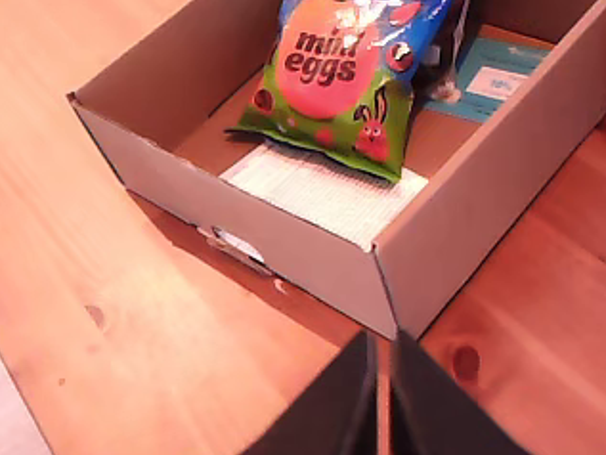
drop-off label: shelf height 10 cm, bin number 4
Prompt: Next, the distance between the blue card located at (478, 65) and the box located at (509, 174). Measure in cm.
Response: 12

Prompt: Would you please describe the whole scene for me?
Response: An open cardboard box sits on a wooden surface with visible knots. Inside it are a colourful bag of mini eggs, a white sheet of paper and a blue-green card. The dark tips of the gripper show at the bottom of the view.

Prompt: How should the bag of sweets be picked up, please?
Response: Gently, by its edge, without crushing it.

Prompt: Report the depth value at the box located at (509, 174). Measure in cm.
Response: 36

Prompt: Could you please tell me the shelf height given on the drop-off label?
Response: 10 cm

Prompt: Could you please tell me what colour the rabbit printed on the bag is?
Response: The rabbit is pinkish red.

